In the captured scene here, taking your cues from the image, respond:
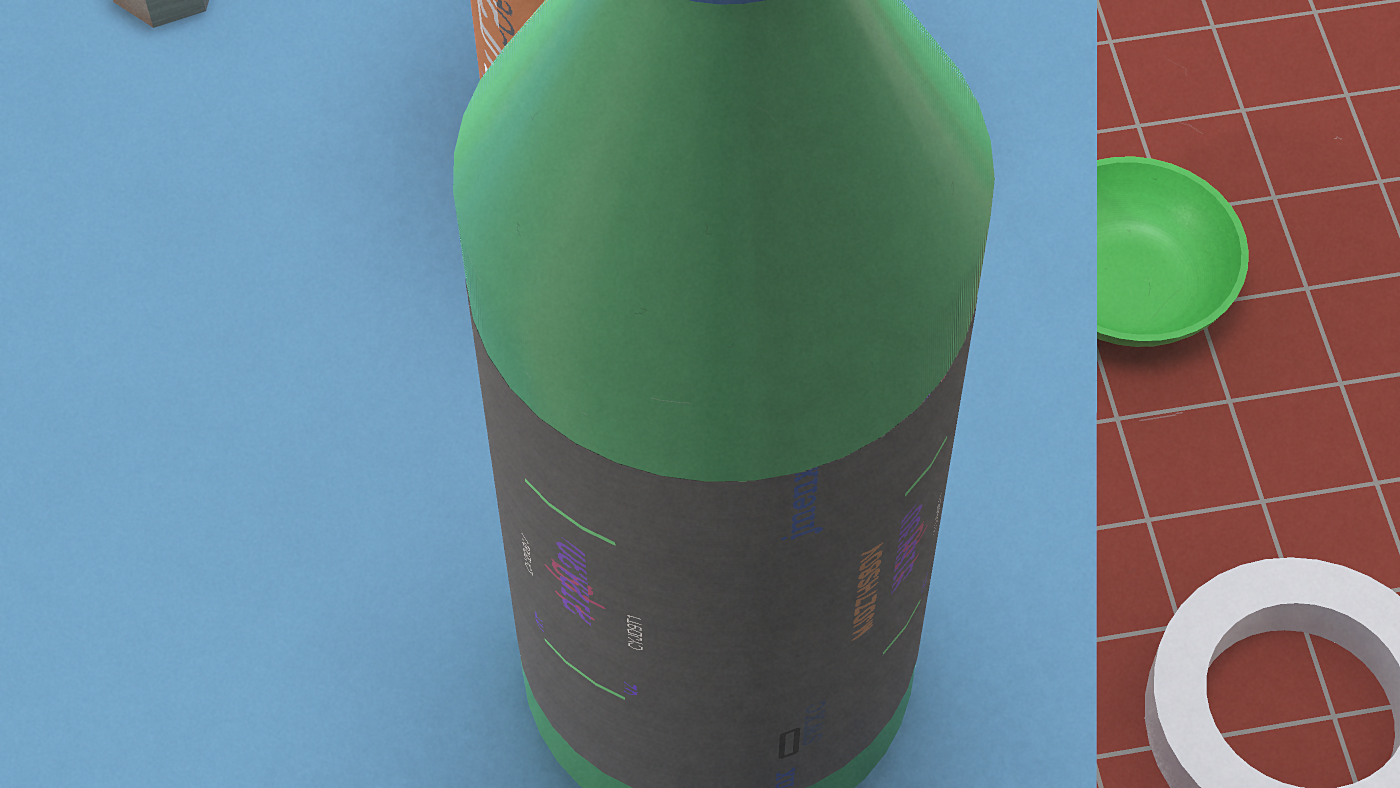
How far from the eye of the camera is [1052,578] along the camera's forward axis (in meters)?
0.457

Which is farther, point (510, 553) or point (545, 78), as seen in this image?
point (510, 553)

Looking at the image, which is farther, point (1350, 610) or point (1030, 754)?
point (1350, 610)

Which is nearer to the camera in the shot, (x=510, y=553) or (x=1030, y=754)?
(x=510, y=553)

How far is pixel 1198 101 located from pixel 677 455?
859 millimetres

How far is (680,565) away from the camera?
0.347m

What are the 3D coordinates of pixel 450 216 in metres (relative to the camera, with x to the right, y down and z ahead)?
(-0.048, -0.034, 0.498)

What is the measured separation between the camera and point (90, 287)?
489 millimetres

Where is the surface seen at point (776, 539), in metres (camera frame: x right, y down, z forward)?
(0.010, 0.019, 0.341)

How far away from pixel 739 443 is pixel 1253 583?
70.8cm

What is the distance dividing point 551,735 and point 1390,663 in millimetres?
621

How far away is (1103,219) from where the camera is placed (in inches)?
43.26

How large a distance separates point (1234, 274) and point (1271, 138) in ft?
0.309

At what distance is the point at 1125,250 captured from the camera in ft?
3.590

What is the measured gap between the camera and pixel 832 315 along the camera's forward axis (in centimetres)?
30.5

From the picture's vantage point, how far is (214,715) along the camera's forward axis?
0.444m

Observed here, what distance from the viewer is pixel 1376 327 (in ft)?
3.540

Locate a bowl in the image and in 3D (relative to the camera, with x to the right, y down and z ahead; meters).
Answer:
[1163, 252], at (0.197, -0.060, 1.094)
